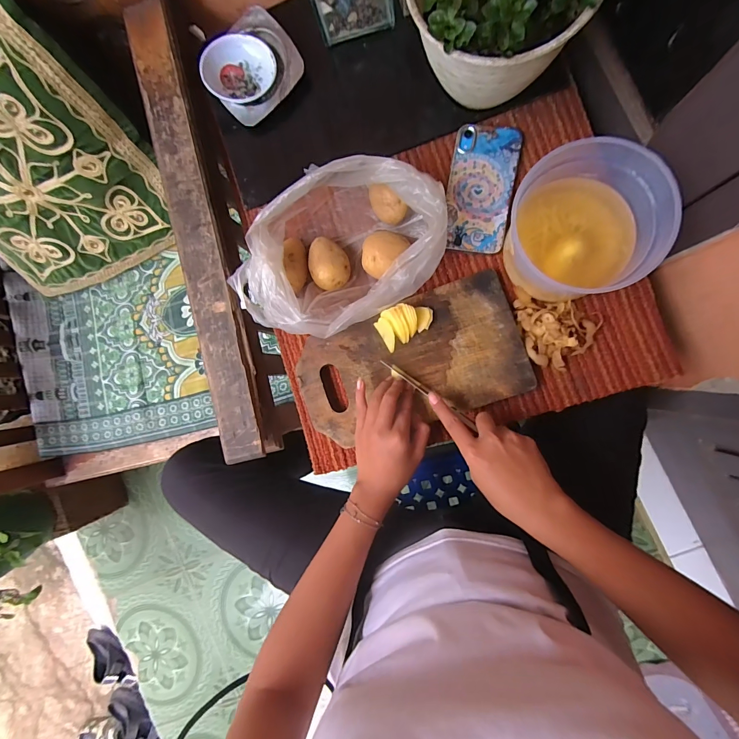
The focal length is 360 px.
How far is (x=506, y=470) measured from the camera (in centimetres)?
34.1

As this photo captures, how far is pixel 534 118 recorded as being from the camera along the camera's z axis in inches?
17.62

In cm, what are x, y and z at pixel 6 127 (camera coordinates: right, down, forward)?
(-49.9, -33.2, 49.7)

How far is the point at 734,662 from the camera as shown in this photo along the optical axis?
260 millimetres

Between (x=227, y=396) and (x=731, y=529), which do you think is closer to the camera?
(x=227, y=396)

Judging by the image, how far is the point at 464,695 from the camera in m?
0.206

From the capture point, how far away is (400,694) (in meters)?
0.212

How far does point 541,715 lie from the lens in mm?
184

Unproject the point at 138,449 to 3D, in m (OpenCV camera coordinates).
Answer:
(-0.491, 0.170, 0.767)

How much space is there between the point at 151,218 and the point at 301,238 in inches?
15.37

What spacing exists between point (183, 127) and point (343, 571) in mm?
568

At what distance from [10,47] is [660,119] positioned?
0.754 metres

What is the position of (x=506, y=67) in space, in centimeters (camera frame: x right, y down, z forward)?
(12.6, -27.8, 33.2)

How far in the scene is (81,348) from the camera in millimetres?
778

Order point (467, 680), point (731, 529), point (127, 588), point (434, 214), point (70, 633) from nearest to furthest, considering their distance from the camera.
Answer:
point (467, 680) < point (434, 214) < point (731, 529) < point (127, 588) < point (70, 633)

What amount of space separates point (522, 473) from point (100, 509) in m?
1.093

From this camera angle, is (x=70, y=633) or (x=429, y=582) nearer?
(x=429, y=582)

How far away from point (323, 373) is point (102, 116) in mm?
502

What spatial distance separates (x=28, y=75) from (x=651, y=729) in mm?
829

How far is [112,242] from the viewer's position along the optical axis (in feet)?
2.278

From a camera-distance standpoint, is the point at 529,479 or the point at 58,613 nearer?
the point at 529,479

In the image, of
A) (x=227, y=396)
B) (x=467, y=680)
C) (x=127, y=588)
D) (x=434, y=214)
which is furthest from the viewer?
(x=127, y=588)

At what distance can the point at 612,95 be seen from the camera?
428 millimetres
